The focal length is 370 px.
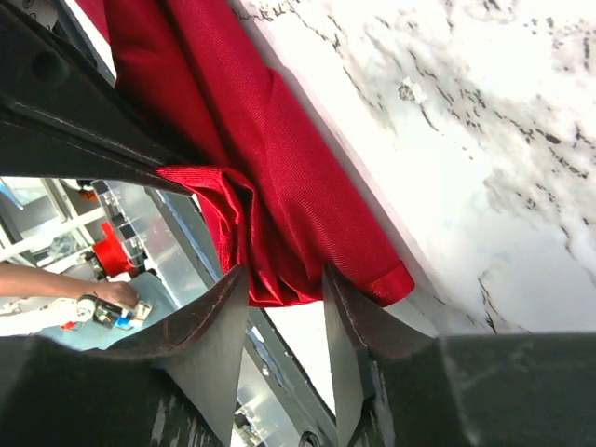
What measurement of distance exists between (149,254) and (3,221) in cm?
168.4

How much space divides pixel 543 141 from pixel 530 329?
48 millimetres

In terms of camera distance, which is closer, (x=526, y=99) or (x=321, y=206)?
(x=526, y=99)

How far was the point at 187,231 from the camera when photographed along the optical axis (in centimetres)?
35.4

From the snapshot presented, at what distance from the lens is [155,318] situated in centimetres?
92.0

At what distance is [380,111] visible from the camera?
9.4 cm

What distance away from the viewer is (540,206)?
73mm

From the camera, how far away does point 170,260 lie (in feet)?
1.762

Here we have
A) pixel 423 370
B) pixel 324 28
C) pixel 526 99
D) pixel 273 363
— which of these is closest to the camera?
pixel 423 370

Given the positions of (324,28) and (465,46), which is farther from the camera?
(324,28)

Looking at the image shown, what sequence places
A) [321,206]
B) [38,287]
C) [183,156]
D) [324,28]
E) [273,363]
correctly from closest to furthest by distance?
[324,28] → [321,206] → [183,156] → [273,363] → [38,287]

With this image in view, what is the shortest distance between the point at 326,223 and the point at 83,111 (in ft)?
0.268

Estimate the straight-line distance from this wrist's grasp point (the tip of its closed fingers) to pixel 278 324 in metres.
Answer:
0.122

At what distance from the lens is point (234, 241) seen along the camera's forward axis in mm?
151

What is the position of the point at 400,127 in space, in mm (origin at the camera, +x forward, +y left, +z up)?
(91, -25, 24)

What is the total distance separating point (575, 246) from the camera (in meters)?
0.071

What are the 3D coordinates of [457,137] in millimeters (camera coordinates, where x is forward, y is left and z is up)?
(80, -34, 19)

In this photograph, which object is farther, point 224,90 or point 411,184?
point 224,90

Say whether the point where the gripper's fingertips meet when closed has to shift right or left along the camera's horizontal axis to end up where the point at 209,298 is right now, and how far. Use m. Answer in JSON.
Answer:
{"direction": "left", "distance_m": 0.020}

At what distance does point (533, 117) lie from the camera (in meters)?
0.066

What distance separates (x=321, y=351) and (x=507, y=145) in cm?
17.3

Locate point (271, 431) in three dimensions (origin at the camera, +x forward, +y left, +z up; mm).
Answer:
(573, 46, -325)

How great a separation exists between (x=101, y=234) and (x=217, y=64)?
2.223m

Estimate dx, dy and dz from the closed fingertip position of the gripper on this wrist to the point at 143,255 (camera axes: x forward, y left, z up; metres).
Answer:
(0.791, 0.399, -0.058)

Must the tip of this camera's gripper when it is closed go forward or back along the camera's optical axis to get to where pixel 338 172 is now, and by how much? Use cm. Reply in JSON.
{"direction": "back", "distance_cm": 3.6}

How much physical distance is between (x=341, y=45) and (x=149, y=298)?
0.976 m

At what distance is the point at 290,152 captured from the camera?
11.5 cm
